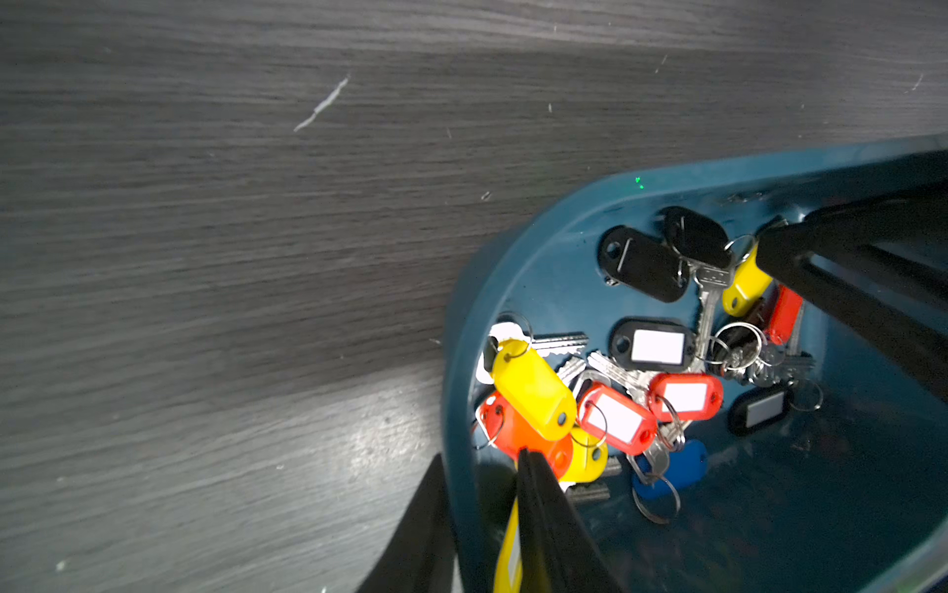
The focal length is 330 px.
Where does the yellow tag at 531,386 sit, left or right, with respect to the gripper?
Right.
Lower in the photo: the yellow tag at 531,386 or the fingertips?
The fingertips.
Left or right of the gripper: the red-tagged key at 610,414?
Right.
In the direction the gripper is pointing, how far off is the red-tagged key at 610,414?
1.4 inches.
